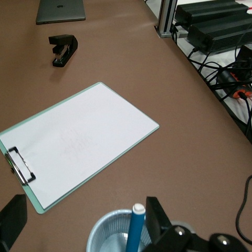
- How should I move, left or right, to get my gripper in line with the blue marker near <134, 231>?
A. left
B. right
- B
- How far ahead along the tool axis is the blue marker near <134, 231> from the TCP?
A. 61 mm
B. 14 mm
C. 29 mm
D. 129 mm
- A
